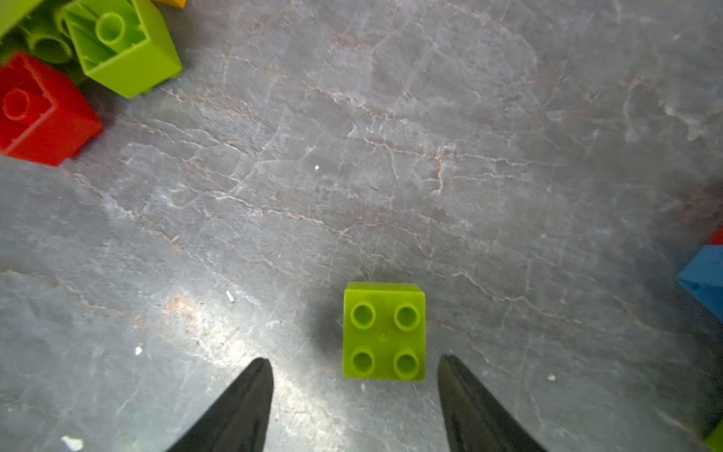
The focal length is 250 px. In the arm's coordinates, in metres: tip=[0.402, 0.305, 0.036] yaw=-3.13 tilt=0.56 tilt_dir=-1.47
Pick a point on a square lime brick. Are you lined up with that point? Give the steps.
Square lime brick: at (385, 313)
Spot straight below the gripper: (356, 366)
Error right in the image ≈ 0.011 m
Error up in the image ≈ 0.020 m
Image right, in the arm's axes = (cos(yaw), sin(yaw)) = (cos(-3.13), sin(-3.13)) = (-1.000, -0.012)
Image up, in the arm's axes = (-sin(yaw), cos(yaw)) = (0.012, -1.000)
Move = error right · image right + error up · image up = 0.011 · (-1.000, -0.012) + 0.020 · (0.012, -1.000) = (-0.011, -0.020) m
Goal = tip + move = (0.402, 0.305) + (-0.011, -0.020) = (0.391, 0.285) m
Distance to move = √((-0.011)² + (-0.020)²) = 0.023 m
Lined up (within 0.02 m)? 0.023 ≥ 0.02, so no
